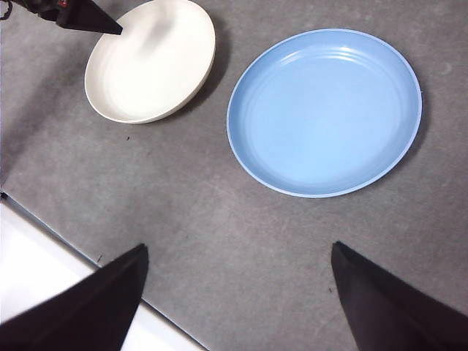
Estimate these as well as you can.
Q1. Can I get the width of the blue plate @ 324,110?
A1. Somewhere near 19.7 centimeters.

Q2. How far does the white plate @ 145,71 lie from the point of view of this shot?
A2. The depth is 47.2 centimeters.

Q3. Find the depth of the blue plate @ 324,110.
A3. I'd say 36.9 centimeters.

